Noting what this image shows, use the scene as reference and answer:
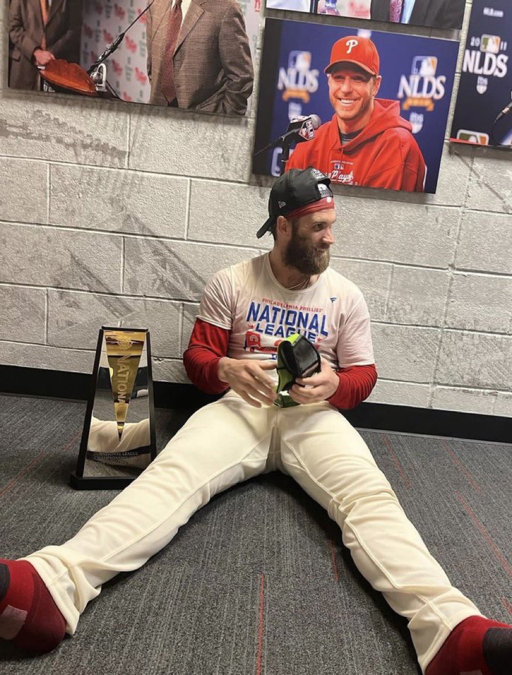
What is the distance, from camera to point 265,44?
201 cm

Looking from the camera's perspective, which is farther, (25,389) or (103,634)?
(25,389)

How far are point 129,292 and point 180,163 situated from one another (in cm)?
56

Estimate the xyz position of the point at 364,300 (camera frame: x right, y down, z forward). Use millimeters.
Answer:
(381, -131, 1894)

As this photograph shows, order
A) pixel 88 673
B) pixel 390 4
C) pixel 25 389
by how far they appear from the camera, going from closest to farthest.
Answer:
pixel 88 673 < pixel 390 4 < pixel 25 389

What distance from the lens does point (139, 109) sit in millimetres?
2070

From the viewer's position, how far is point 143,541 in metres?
1.17

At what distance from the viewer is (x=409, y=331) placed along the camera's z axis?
221cm

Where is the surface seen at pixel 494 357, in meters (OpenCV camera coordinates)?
(0.98, 0.08, 2.22)

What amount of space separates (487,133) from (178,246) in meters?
1.27

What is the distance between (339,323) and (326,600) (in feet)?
2.91

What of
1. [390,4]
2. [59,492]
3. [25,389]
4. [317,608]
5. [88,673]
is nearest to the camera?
[88,673]

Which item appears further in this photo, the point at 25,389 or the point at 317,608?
the point at 25,389

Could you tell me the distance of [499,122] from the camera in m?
2.04

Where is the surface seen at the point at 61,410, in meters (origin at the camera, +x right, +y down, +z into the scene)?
(-0.79, 0.30, 2.19)

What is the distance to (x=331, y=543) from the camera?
55.2 inches

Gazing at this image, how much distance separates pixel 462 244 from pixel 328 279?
67cm

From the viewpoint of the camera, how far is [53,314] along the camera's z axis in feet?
7.38

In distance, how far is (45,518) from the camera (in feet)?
4.63

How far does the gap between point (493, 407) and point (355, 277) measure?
0.81 m

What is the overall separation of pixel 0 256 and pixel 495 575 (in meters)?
2.07

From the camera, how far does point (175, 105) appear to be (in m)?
2.05

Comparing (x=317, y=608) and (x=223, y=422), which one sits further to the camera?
(x=223, y=422)
